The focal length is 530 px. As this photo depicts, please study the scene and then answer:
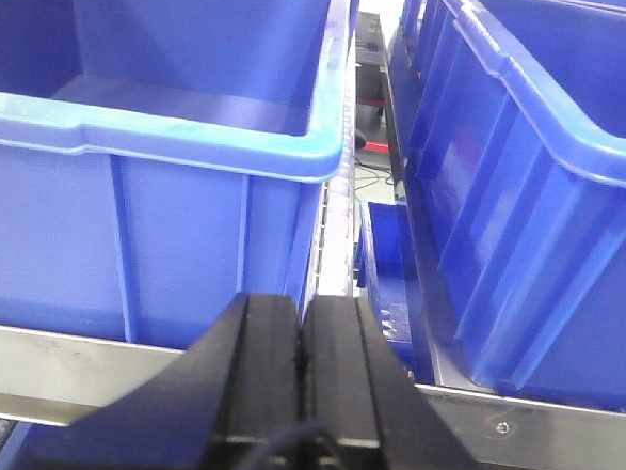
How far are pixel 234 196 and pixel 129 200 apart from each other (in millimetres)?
54

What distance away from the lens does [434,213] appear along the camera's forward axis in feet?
1.513

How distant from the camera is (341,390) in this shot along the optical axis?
84 mm

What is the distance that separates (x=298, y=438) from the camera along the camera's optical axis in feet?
0.245

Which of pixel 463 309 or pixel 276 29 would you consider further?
pixel 276 29

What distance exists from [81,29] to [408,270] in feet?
1.578

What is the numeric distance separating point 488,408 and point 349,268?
0.566ft

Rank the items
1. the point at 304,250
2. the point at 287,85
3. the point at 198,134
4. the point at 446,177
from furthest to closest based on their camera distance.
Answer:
the point at 287,85
the point at 446,177
the point at 304,250
the point at 198,134

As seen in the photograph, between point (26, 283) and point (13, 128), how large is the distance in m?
0.106

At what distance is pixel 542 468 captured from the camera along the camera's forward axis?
35.6 centimetres

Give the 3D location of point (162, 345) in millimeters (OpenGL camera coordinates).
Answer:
(-91, -66, -317)

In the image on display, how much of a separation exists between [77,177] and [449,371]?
0.248 meters

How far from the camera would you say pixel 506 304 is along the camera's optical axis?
11.54 inches

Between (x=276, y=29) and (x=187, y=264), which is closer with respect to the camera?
(x=187, y=264)

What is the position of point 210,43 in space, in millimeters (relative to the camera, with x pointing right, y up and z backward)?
(-120, 224, -607)

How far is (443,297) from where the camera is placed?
38.9 cm

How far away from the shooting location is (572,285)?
0.887 ft

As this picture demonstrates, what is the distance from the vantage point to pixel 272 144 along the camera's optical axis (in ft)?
0.732

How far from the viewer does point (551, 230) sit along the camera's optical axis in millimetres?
253

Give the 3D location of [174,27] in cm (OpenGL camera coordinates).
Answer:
(-16.9, 25.3, -62.9)

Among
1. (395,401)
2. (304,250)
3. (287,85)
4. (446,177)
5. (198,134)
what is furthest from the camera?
(287,85)

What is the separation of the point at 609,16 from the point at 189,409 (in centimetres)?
57.7

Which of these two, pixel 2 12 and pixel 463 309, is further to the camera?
pixel 2 12
